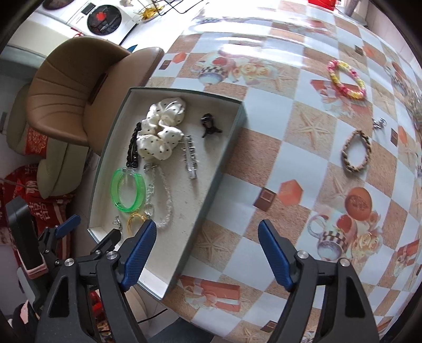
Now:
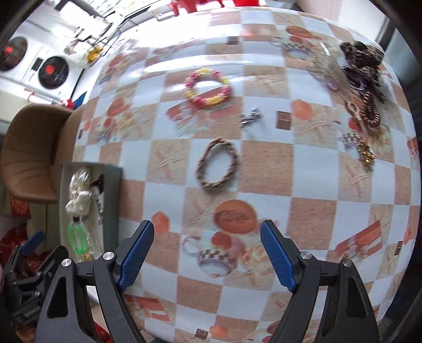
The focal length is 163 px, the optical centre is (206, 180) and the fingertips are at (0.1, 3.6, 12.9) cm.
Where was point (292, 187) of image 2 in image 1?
[392, 192]
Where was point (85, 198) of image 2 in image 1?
[173, 136]
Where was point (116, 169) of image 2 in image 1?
[244, 113]
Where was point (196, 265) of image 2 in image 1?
[315, 246]
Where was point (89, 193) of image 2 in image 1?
[180, 131]
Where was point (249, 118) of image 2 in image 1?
[378, 124]
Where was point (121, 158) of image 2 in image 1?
[246, 105]
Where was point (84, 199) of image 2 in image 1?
[171, 138]
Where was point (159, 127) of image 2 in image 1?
[302, 92]
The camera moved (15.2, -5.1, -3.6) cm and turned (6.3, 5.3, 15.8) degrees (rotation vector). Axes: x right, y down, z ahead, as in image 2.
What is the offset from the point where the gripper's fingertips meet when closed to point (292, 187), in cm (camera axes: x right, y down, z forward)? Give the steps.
Match in image 1: (392, 192)
Lens distortion: too large to triangulate
Estimated depth ~ 17.2 cm
Right of the camera ~ 10.1 cm
Down from the camera ~ 0.9 cm
Offset = (right, down, depth) - fingertips = (10.1, 0.9, 17.2) - (0.1, 3.6, 12.9) = (10.0, -2.7, 4.3) cm
Would the fingertips close on that exact spot? no
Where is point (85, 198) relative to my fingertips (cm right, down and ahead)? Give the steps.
Match in image 1: (173, 136)
Lens distortion: too large to triangulate
Estimated depth ~ 23.8 cm
Right of the camera ~ -22.5 cm
Down from the camera ~ 3.3 cm
Offset = (right, down, depth) - fingertips = (-22.5, 3.3, 23.8) - (0.1, 3.6, 12.9) = (-22.6, -0.3, 10.9) cm
Would the fingertips close on that exact spot? no
